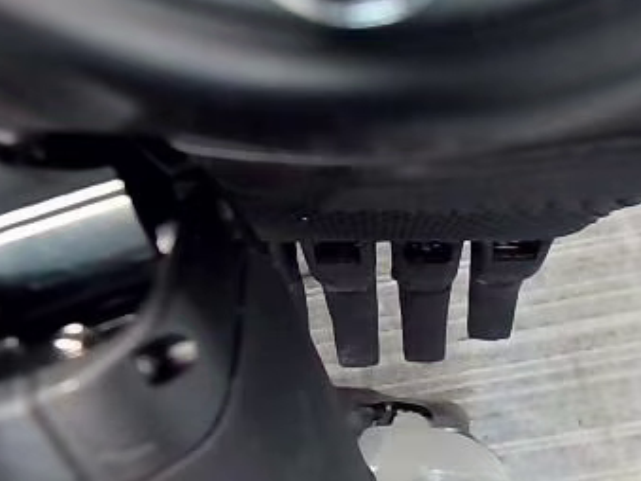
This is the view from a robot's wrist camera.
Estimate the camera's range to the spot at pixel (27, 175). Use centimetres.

around 5.8 centimetres

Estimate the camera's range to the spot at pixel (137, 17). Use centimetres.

around 5.2 centimetres

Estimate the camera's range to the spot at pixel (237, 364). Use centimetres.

around 6.2 centimetres

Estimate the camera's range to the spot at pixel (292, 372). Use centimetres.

around 7.1 centimetres

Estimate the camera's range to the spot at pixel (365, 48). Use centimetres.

around 5.5 centimetres

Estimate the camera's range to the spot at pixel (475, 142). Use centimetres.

around 6.2 centimetres

